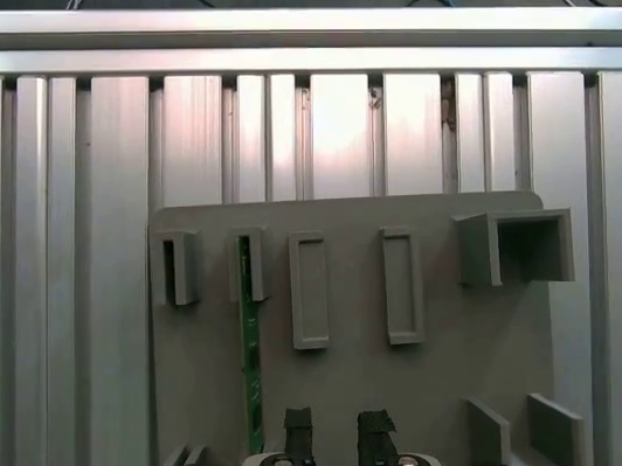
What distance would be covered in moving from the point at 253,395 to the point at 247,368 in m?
0.016

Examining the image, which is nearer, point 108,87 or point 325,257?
point 325,257

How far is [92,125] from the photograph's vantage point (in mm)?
252

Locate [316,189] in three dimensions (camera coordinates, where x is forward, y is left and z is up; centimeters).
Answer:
(25.0, -0.3, 2.3)

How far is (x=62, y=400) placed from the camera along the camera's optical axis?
0.240m

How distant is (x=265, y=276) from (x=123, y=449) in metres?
0.122

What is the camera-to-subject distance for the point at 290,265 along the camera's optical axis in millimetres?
234

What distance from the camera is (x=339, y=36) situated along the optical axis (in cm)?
25.7

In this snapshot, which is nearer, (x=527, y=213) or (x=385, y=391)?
(x=527, y=213)

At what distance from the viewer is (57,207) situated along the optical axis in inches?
9.79

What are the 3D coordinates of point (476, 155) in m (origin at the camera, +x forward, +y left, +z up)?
(0.254, -0.090, 0.042)

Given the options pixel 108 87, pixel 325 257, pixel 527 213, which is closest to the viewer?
pixel 527 213

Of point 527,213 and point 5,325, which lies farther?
point 5,325

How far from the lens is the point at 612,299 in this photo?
250mm

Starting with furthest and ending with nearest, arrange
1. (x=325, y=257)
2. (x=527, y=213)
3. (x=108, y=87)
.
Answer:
(x=108, y=87) → (x=325, y=257) → (x=527, y=213)

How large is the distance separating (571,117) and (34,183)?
0.969 ft

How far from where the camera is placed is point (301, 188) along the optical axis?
0.253m

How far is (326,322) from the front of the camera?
0.229 metres

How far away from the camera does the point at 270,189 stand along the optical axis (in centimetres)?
25.2

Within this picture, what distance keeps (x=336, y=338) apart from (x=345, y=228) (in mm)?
57

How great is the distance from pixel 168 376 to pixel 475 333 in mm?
160

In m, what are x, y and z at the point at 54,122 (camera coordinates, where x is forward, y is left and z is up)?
(0.252, 0.140, 0.061)

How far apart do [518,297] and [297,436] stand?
0.157m
